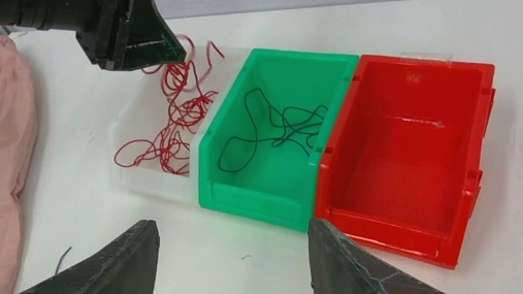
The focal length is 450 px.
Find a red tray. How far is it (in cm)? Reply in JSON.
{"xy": [399, 169], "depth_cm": 44.4}
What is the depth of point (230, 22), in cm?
67.9
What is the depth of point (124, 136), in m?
0.551
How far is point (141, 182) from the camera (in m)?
0.486
